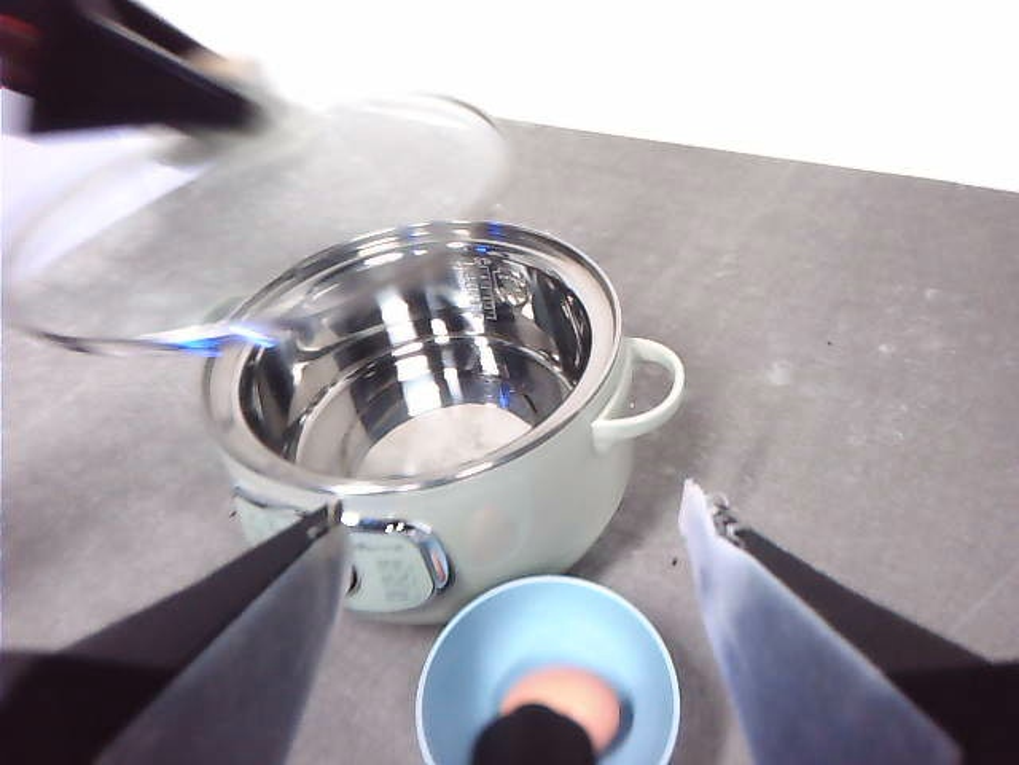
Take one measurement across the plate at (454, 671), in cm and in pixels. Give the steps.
Real span ≈ 11.8 cm
Edge pixels: (422, 670), (675, 670)
Span in the image = 675 - 422 = 253 px
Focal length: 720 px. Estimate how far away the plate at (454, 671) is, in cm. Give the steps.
Depth = focal length · real span / span in the image = 720 · 11.8 / 253 = 33.6 cm
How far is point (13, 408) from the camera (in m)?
0.603
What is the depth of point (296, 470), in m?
0.346
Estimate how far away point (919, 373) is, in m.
0.523
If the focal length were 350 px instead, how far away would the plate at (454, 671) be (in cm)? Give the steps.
Depth = focal length · real span / span in the image = 350 · 11.8 / 253 = 16.3 cm
